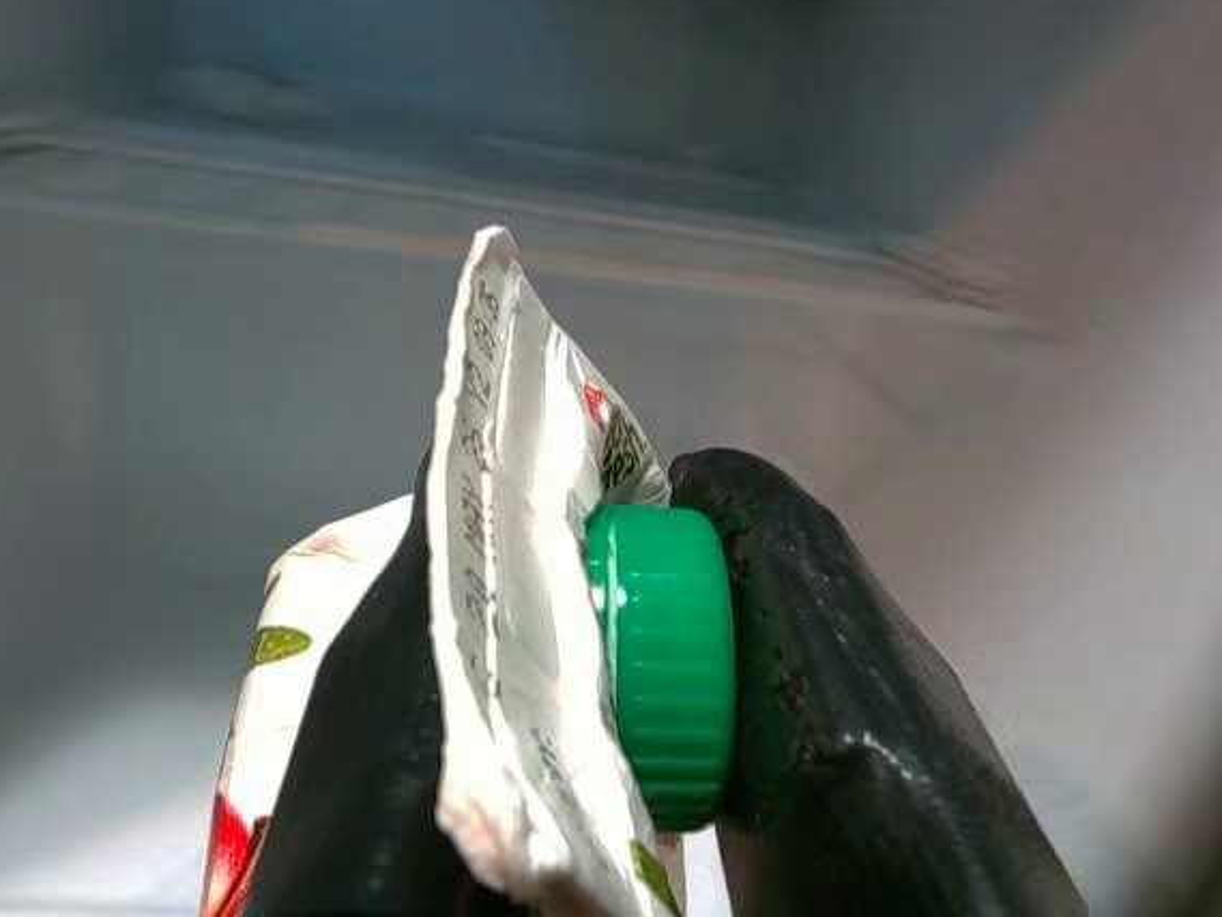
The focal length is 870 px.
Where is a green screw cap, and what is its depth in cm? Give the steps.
Position in the image: (666, 664)
Endpoints: (645, 505), (705, 825)
Span in the image = sqrt((705 - 645)^2 + (825 - 505)^2) = 326 px
Real span ≈ 2.6 cm
Distance = focal length * real span / span in the image = 870 * 2.6 / 326 = 6.9 cm
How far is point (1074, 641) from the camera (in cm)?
23.5
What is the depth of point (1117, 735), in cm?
21.9
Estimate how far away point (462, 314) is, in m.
0.08
